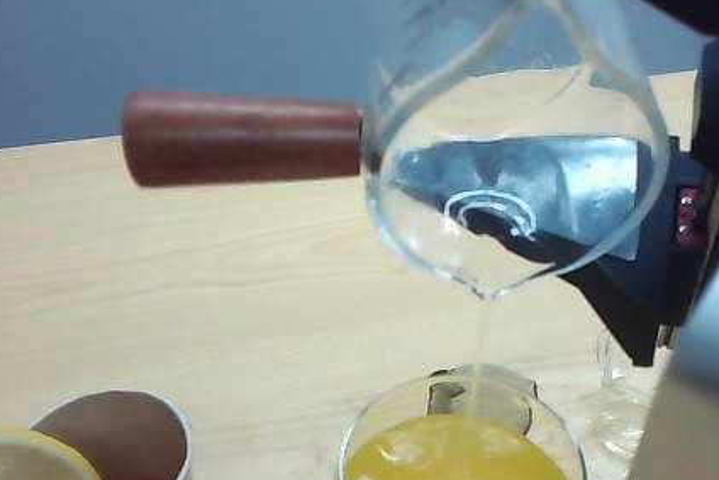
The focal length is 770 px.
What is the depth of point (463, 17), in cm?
13.5
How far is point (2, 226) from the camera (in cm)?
56.6
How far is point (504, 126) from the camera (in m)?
0.15
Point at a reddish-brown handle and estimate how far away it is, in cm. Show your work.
Location: (241, 134)
Endpoints: (122, 138), (358, 138)
Apparent size = 358 − 122 = 236 px
Real size ≈ 4.5 cm
Distance = focal length × real size ÷ apparent size = 770 × 4.5 ÷ 236 = 14.7 cm
